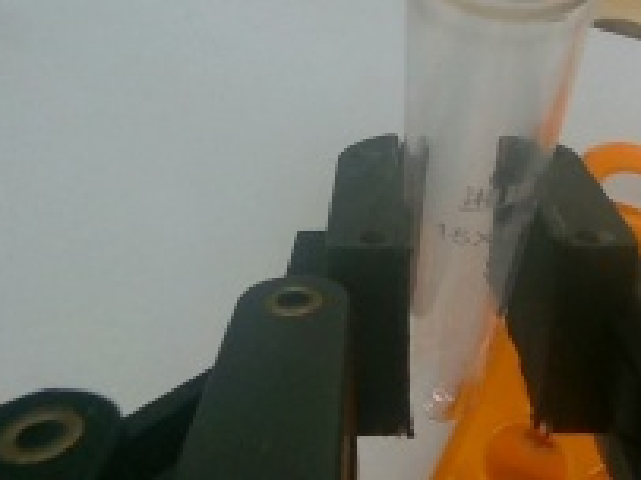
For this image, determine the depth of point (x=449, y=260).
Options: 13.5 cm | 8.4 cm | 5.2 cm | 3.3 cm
8.4 cm
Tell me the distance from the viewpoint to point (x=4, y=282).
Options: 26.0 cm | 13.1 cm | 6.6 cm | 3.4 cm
26.0 cm
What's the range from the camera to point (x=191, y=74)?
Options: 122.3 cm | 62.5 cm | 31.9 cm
31.9 cm
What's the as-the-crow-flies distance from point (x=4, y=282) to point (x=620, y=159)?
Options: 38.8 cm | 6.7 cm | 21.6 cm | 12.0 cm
21.6 cm
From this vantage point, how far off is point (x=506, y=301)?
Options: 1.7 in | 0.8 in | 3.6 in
3.6 in
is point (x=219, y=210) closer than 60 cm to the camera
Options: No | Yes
Yes
